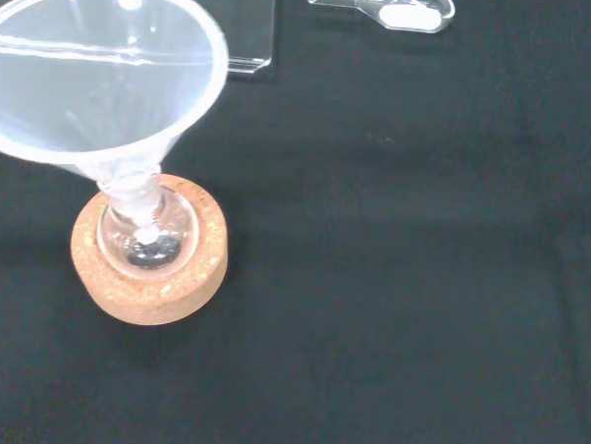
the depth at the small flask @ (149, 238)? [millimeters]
About 306 millimeters from the camera.
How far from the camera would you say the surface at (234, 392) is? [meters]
Estimated at 0.310 meters.
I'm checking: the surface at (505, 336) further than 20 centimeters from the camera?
Yes.
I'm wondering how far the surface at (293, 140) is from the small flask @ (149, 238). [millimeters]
Around 129 millimeters, point to point.
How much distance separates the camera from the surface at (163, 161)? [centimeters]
It's roughly 37.6 centimeters from the lens.
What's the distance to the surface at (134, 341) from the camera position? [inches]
Close to 12.6 inches.
